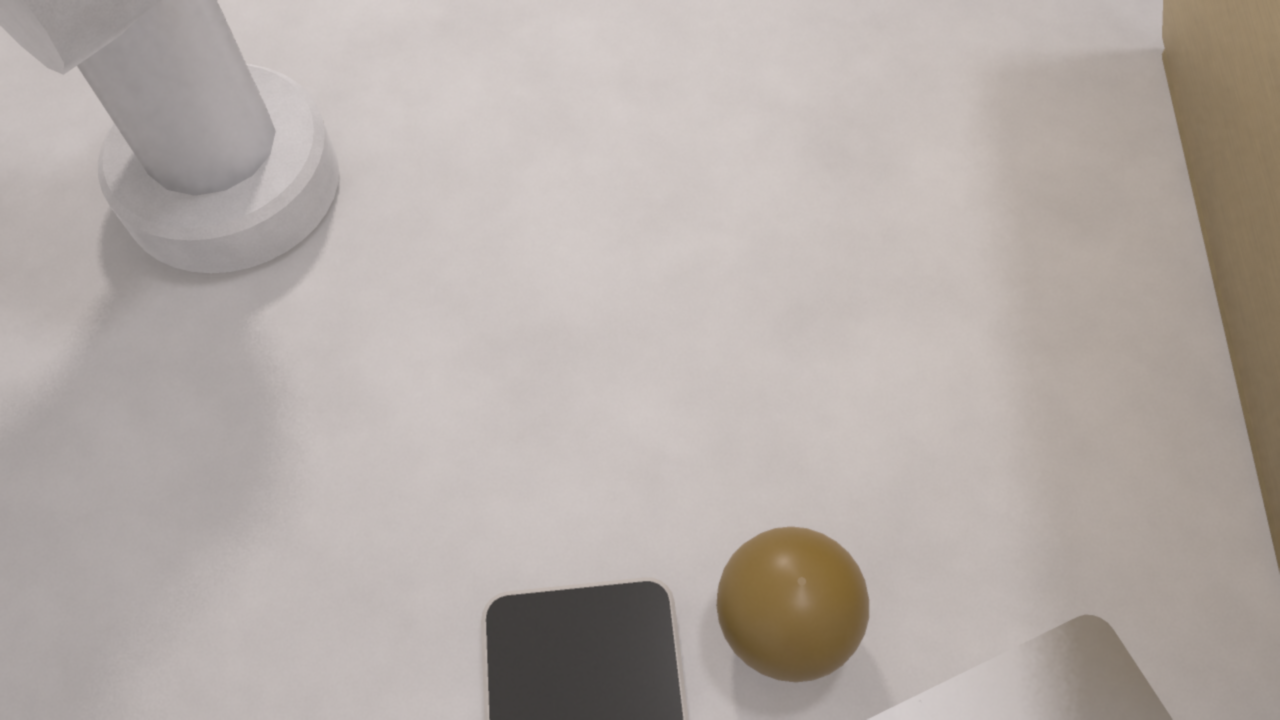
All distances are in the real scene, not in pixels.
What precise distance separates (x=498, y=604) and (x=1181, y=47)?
0.40 metres

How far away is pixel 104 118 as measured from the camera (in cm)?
55.6

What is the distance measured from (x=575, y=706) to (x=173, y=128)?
28.6cm

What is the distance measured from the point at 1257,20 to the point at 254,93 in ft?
1.28

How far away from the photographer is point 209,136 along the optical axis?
18.19 inches

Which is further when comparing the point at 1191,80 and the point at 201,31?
the point at 1191,80

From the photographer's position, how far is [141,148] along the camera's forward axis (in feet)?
1.52

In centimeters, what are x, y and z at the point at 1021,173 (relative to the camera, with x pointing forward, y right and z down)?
(53.5, 18.8, -9.2)

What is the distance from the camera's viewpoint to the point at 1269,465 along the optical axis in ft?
1.43

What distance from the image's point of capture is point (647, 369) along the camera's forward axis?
19.11 inches

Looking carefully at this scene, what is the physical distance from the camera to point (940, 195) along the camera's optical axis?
0.53 meters

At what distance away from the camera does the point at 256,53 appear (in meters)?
0.58

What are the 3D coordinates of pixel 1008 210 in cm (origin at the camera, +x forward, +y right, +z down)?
(52.5, 17.8, -7.2)

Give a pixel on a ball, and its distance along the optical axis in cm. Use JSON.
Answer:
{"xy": [793, 604], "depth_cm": 37.9}

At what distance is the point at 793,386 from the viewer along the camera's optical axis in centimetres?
48.1

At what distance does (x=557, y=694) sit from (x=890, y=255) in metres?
0.25

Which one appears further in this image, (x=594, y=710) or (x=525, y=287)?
(x=525, y=287)

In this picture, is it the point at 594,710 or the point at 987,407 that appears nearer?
the point at 594,710
